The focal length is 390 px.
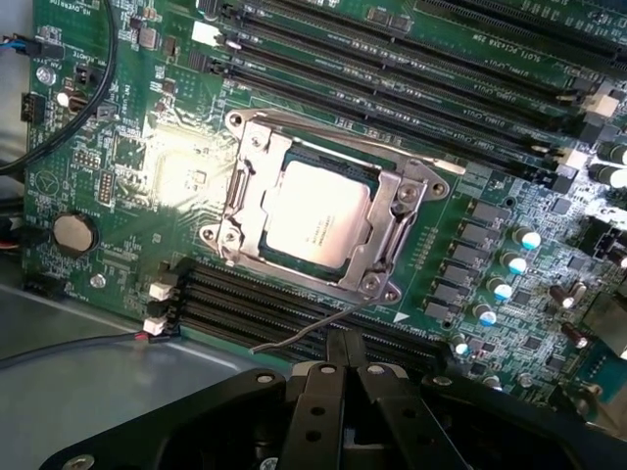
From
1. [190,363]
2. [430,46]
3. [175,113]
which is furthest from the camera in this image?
[190,363]

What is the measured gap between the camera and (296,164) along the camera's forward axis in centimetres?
16.7

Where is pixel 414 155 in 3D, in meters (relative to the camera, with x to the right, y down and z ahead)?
(0.044, -0.036, 0.166)

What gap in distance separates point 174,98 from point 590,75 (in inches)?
6.78

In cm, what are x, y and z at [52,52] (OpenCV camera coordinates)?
(-11.1, -8.0, 16.3)

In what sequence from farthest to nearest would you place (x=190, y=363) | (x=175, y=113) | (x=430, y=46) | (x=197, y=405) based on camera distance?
(x=190, y=363) > (x=175, y=113) > (x=430, y=46) > (x=197, y=405)

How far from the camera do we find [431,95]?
6.18 inches

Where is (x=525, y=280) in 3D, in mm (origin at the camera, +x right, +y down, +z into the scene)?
(101, 19, 181)

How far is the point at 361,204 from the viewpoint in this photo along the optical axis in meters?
0.169

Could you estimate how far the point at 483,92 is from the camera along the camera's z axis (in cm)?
15.4

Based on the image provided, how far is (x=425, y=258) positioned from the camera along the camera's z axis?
182mm

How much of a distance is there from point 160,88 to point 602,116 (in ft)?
0.582

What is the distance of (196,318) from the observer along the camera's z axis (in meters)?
0.201

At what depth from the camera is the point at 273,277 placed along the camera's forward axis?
0.636 feet

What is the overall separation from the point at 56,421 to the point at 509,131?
21.4cm

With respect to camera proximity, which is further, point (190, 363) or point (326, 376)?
point (190, 363)

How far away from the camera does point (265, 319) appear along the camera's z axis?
0.200 metres

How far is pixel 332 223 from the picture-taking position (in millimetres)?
173

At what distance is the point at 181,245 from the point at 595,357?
0.697 feet

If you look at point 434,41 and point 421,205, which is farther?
point 421,205

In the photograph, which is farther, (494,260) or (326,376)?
(494,260)

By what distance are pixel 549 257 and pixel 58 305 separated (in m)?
0.249

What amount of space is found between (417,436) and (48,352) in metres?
0.173
